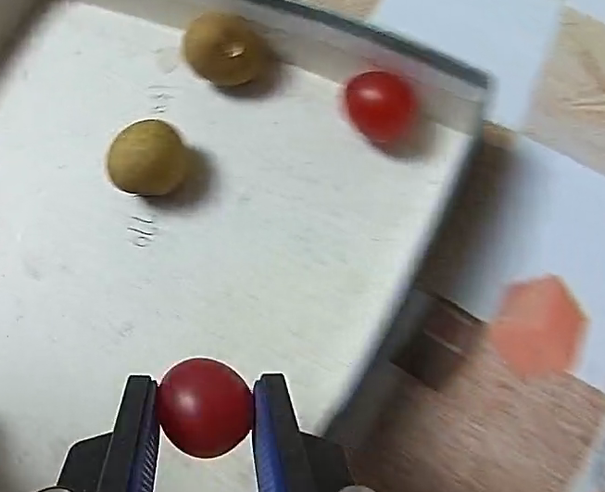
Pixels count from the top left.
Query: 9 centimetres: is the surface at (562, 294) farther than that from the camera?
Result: Yes
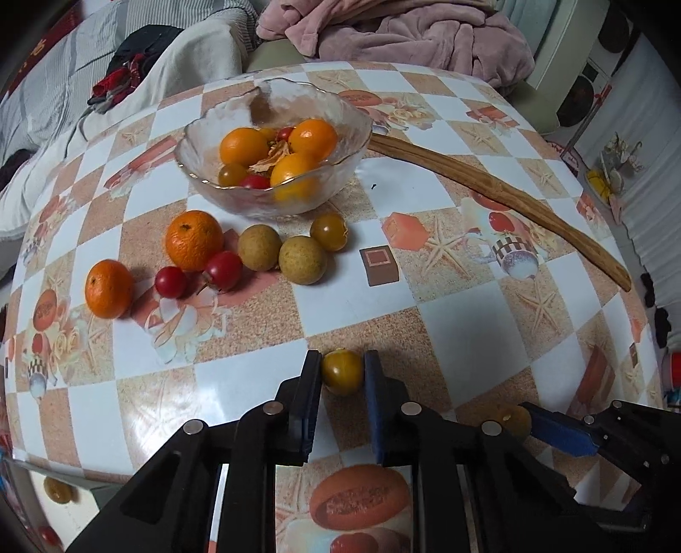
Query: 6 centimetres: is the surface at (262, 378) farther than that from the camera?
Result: Yes
